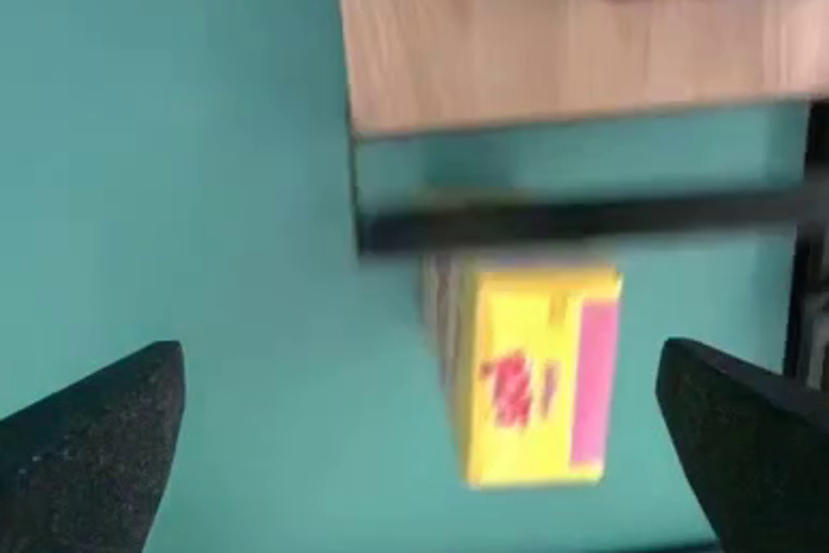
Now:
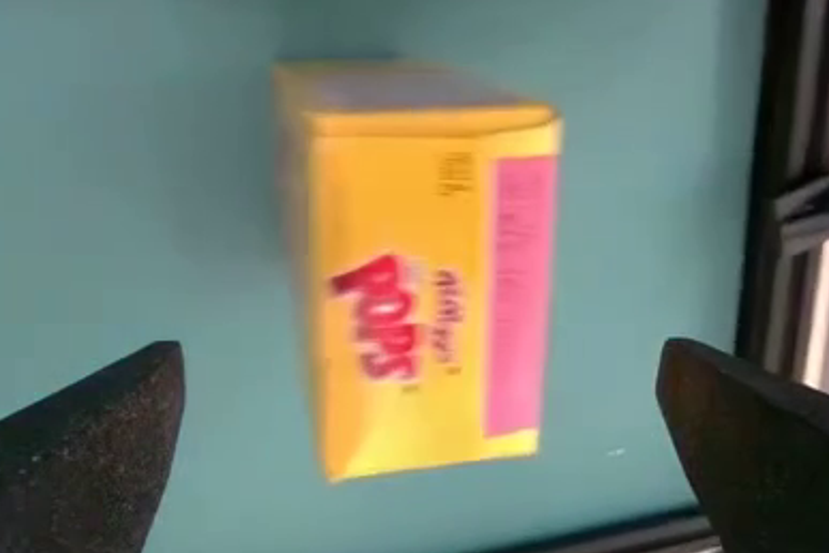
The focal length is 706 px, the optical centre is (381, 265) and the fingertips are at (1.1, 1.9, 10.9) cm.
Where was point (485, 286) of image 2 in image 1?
[573, 373]
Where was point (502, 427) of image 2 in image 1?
[580, 459]
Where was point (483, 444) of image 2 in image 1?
[567, 470]
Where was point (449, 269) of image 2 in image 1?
[552, 362]
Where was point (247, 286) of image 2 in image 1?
[395, 351]
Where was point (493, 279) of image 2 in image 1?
[578, 370]
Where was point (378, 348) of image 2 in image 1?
[507, 408]
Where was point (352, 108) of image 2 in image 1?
[498, 274]
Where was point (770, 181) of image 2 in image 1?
[808, 281]
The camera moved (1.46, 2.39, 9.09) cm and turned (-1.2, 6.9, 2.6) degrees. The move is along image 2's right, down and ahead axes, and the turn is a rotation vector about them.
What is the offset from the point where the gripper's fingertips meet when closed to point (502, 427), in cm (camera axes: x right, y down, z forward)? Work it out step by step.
Match in image 1: (580, 459)
Lens distortion: small
With the camera's turn undone = (580, 459) rotated by (1.2, -6.9, -2.6) degrees = (498, 431)
Parallax in x = 498 - 502 = -4 px, too small to triangulate
Depth: about 14.2 cm
Right of the camera = (x - centre x) * depth / focal length = (502 - 381) * 14.2 / 706 = 2.4 cm
Down from the camera = (y - centre y) * depth / focal length = (427 - 265) * 14.2 / 706 = 3.3 cm
Offset = (right, down, depth) - fingertips = (2.4, 3.3, 14.2) - (1.1, 1.9, 10.9) = (1.3, 1.4, 3.3) cm
Between the fingers? no
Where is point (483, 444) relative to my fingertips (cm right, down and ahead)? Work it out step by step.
Match in image 1: (567, 470)
Lens distortion: small
With the camera's turn undone = (567, 470) rotated by (1.2, -6.9, -2.6) degrees = (486, 443)
Parallax in x = 486 - 483 = 3 px, too small to triangulate
Depth: about 14.2 cm
Right of the camera = (x - centre x) * depth / focal length = (483 - 381) * 14.2 / 706 = 2.1 cm
Down from the camera = (y - centre y) * depth / focal length = (444 - 265) * 14.2 / 706 = 3.6 cm
Offset = (right, down, depth) - fingertips = (2.1, 3.6, 14.2) - (1.1, 1.9, 10.9) = (1.0, 1.7, 3.3) cm
Between the fingers? no
